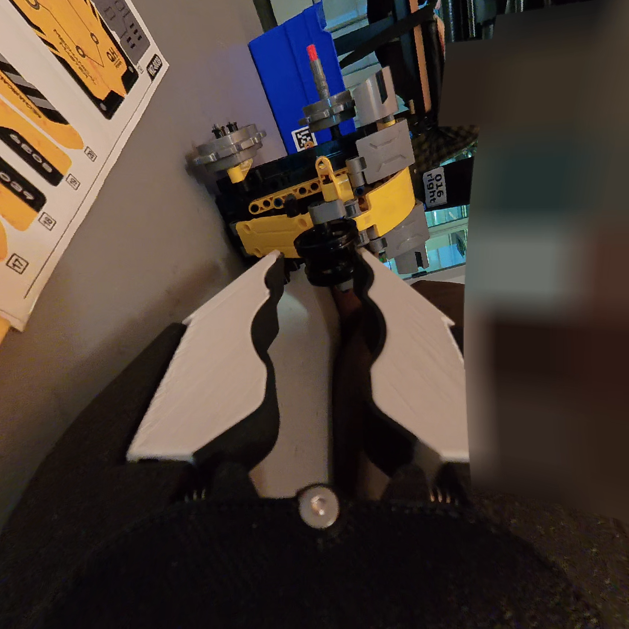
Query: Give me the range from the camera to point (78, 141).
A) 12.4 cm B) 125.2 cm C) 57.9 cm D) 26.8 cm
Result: A
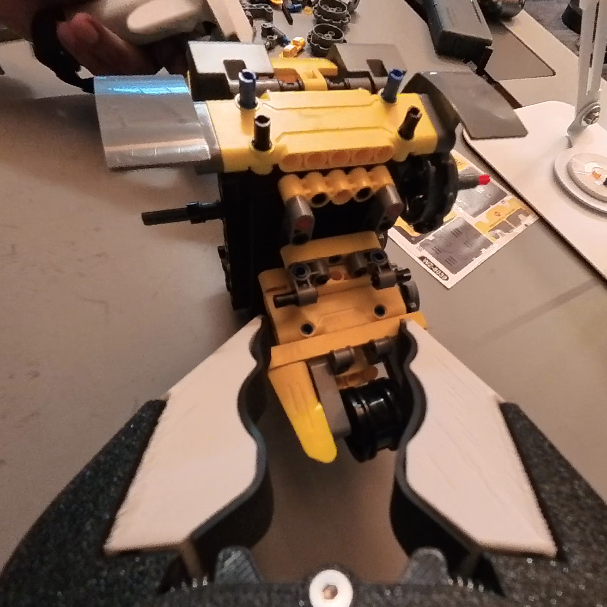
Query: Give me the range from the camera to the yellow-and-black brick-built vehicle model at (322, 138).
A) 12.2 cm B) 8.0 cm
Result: A
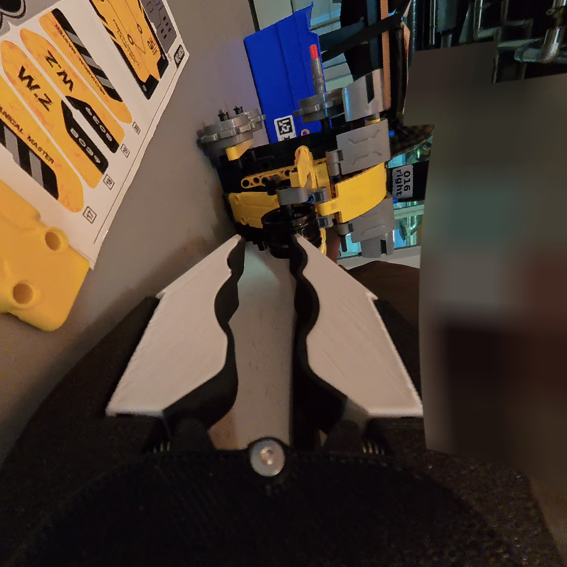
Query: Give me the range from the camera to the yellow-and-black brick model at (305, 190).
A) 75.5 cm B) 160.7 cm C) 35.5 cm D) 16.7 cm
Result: D
